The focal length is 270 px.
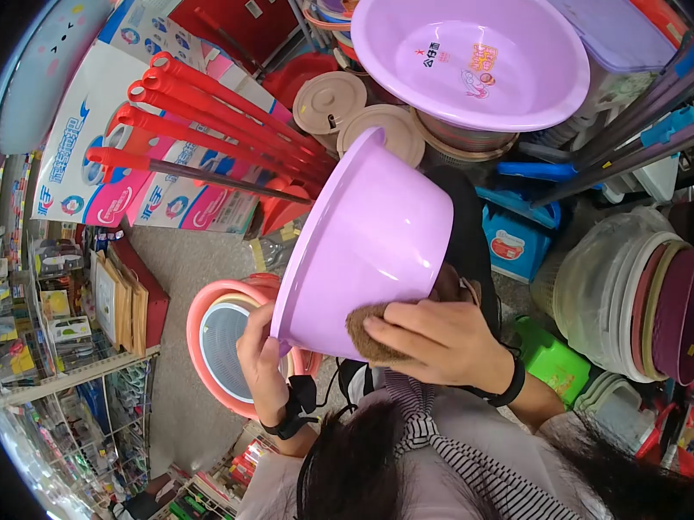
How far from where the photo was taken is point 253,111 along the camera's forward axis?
381 mm

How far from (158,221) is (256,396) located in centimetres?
58.3

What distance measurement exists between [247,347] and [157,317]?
119.0 cm

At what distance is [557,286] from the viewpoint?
0.466m

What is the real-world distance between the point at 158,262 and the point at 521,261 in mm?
1586

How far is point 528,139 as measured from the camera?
506 millimetres

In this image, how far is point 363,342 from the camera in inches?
8.27

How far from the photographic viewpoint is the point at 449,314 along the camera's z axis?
0.192 metres

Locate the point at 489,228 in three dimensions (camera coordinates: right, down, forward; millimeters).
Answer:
(436, -96, 732)

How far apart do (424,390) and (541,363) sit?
460mm

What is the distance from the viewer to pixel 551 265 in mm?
609

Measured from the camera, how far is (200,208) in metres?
0.678

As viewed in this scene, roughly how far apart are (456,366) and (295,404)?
0.745ft

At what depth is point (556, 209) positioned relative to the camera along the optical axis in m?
0.601

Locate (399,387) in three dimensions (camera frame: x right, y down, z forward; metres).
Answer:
(0.068, 0.168, 0.316)

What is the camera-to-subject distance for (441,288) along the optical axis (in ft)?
0.974

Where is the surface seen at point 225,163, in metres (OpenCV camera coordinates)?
(-0.327, -0.253, 0.622)
